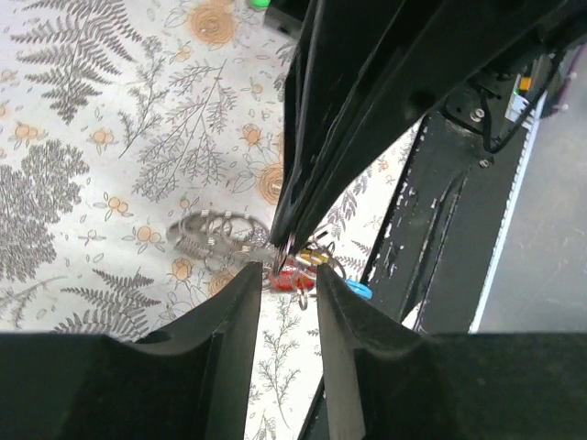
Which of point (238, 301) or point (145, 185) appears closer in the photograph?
point (238, 301)

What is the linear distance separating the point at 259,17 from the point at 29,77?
0.703 ft

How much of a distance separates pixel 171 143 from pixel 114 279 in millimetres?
127

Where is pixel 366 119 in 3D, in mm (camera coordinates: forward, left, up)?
(108, -22, 32)

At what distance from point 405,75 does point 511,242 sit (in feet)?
1.15

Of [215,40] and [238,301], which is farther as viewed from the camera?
[215,40]

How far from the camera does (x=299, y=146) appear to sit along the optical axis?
120 millimetres

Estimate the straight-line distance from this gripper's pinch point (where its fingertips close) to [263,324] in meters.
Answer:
0.18

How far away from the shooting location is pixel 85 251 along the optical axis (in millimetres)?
293

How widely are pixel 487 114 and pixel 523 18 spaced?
350 mm

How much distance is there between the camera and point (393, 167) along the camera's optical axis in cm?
36.5

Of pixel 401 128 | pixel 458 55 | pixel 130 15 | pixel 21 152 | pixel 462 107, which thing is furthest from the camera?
pixel 462 107

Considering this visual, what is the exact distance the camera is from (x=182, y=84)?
32.9 cm

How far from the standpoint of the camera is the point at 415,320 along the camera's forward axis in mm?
344

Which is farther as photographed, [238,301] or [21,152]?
[21,152]

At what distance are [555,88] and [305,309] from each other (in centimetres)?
39.7

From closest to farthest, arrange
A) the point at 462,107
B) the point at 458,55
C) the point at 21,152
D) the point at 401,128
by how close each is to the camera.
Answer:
the point at 458,55
the point at 401,128
the point at 21,152
the point at 462,107

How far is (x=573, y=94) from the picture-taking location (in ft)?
1.40

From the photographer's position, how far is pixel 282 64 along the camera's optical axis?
0.35 m

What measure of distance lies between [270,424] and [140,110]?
0.30m

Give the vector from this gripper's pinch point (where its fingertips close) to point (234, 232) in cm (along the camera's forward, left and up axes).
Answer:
(17.2, 5.1, 1.2)

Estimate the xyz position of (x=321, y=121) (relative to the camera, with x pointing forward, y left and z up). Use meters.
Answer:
(0.113, -0.008, 0.033)

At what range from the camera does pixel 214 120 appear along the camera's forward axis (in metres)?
0.33

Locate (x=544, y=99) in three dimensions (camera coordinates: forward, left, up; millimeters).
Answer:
(417, -294, 148)

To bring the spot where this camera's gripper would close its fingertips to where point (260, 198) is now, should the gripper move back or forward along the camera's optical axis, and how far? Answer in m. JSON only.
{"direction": "forward", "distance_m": 0.181}

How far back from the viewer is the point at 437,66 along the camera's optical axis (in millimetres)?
93

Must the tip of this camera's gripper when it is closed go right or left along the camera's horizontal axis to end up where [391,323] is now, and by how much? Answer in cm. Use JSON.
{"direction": "right", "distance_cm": 2.7}
